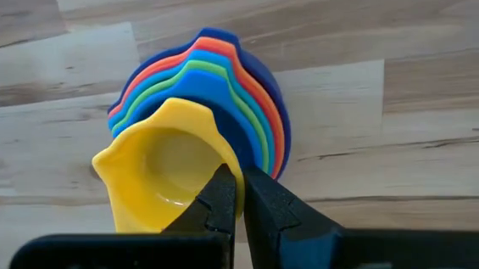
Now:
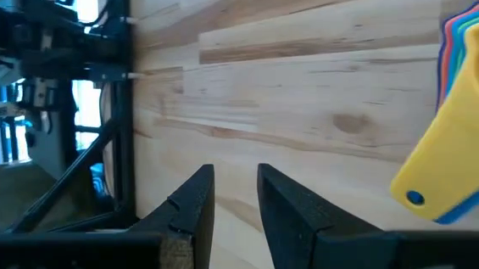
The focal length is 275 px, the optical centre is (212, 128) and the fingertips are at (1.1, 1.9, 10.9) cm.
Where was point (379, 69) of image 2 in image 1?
[107, 115]
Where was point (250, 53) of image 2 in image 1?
out of view
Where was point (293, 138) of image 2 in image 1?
[60, 196]
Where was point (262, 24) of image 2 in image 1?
out of view
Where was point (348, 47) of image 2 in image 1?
[69, 92]
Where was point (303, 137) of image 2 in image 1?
[68, 193]
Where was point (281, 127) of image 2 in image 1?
[41, 186]
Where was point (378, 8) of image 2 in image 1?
[82, 48]
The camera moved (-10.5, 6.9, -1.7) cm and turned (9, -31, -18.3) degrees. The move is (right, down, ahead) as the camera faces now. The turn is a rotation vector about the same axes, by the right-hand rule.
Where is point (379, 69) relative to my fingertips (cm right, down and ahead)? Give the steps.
Match in image 1: (107, 115)
Lens distortion: small
Corrected for the turn = (107, 115) rotated by (-9, 31, 18.3) degrees = (261, 151)
Disparity in x = 261 - 379 = -118 px
Pixels from centre = 261 - 212 = 49 px
Depth = (focal length * move right - pixels from centre * move ahead) / disparity = (275 * (-10.5) - 49 * (-1.7)) / (-118) = (-2887.5 - (-83.3)) / (-118) = -2804.2 / (-118) = 23.8 cm
Right of the camera ~ 14.6 cm
Down from the camera ~ -5.2 cm
Offset = (right, down, depth) - fingertips = (14.6, -5.2, 23.8) - (1.1, 1.9, 10.9) = (13.5, -7.1, 12.9) cm
If I closed now, would that point be between the fingertips? no
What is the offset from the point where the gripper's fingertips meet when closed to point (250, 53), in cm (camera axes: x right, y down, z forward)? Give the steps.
Match in image 1: out of view, so can't triangulate
Depth ~ 33.7 cm
Right of the camera = (x - centre x) * depth / focal length = (250 - 212) * 33.7 / 275 = 4.7 cm
Down from the camera = (y - centre y) * depth / focal length = (53 - 128) * 33.7 / 275 = -9.2 cm
Offset = (right, down, depth) - fingertips = (4.7, -9.2, 33.7) - (1.1, 1.9, 10.9) = (3.6, -11.1, 22.8) cm
If I closed now, would that point be between the fingertips? no
